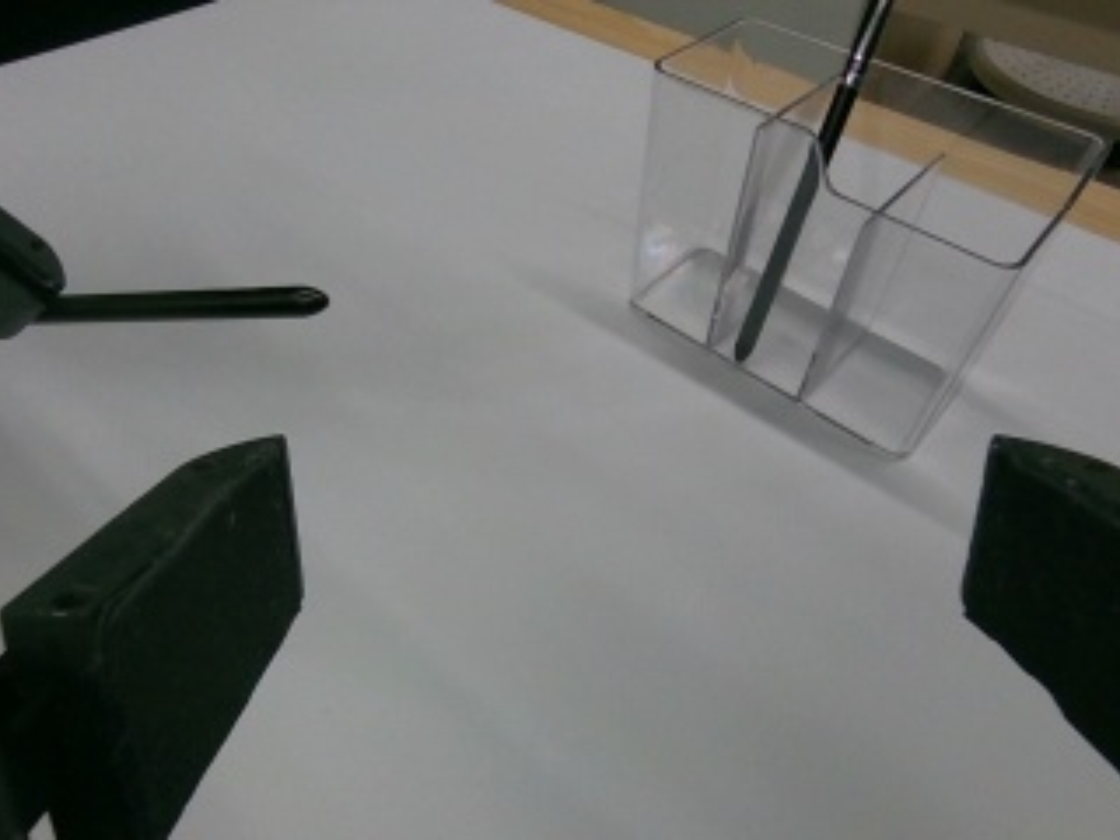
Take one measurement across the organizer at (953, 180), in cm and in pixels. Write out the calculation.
Physical size ≈ 12.8 cm
Opposite edges: (651, 96), (1007, 306)
Size in the image = √((1007 - 651)² + (306 - 96)²) = 413 px
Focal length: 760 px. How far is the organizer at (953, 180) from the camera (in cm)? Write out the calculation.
Depth = focal length × physical size / size in the image = 760 × 12.8 / 413 = 23.6 cm
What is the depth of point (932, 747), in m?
0.20
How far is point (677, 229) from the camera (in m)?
0.28
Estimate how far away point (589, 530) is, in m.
0.25
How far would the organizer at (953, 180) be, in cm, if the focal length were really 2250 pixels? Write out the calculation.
Depth = focal length × physical size / size in the image = 2250 × 12.8 / 413 = 69.7 cm
